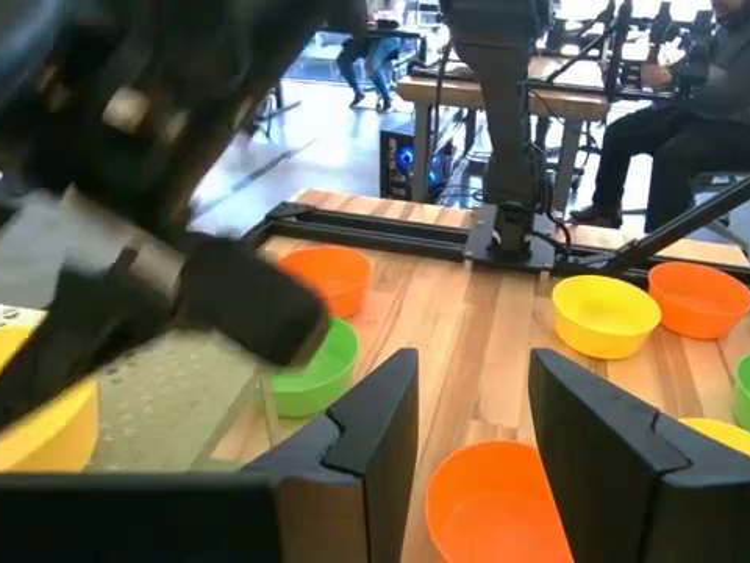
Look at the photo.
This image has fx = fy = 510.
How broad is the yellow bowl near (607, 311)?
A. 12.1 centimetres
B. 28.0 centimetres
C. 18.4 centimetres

A

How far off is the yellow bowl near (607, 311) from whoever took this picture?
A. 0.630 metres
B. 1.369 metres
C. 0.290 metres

A

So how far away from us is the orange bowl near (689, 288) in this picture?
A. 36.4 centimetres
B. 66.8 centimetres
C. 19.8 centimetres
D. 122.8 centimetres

B

